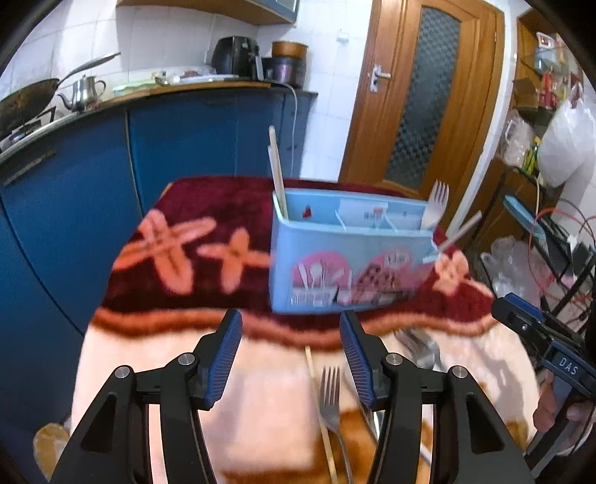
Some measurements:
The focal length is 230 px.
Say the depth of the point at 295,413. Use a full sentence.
The point at 295,413 appears at a camera distance of 0.155 m.
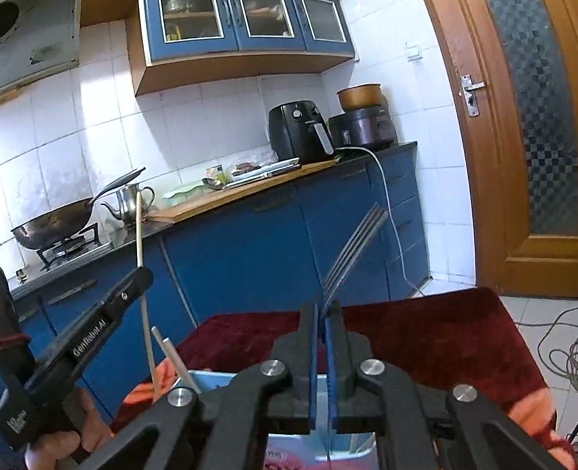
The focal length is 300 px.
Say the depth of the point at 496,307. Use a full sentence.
The point at 496,307 appears at a camera distance of 0.367 m.
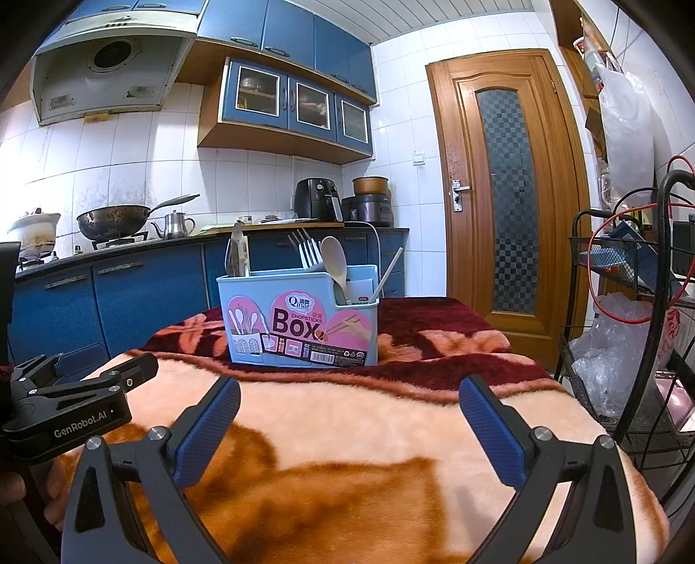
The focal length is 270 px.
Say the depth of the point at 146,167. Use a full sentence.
The point at 146,167 appears at a camera distance of 0.881 m.
